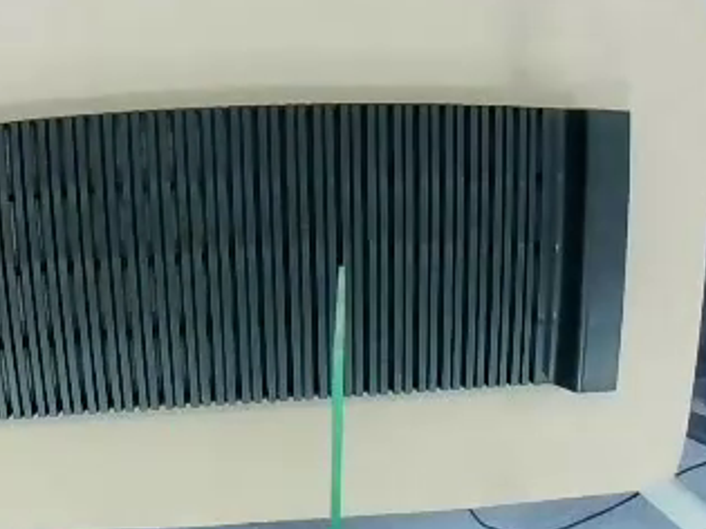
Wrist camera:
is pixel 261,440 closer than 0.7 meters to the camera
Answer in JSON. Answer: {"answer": true}
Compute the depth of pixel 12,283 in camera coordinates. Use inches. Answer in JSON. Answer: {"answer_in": 17.4}
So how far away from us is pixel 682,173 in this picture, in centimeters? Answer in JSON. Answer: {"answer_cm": 53.5}
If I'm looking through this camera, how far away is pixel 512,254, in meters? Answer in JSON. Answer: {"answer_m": 0.496}
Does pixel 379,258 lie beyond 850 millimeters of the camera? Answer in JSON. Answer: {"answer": false}
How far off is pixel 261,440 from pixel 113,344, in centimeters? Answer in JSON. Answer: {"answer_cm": 11.6}
